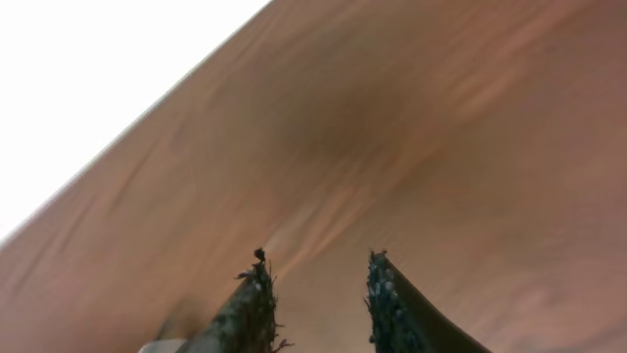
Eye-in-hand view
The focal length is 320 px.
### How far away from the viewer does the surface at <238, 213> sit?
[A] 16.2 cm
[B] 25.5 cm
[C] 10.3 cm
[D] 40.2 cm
[D] 40.2 cm

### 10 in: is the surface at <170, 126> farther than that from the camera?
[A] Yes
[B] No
[A] Yes

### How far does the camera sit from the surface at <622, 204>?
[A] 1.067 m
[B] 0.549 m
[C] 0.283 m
[C] 0.283 m

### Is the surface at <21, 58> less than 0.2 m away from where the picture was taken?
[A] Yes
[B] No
[B] No

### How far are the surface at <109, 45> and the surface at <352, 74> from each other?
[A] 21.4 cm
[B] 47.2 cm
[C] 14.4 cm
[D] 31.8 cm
[D] 31.8 cm

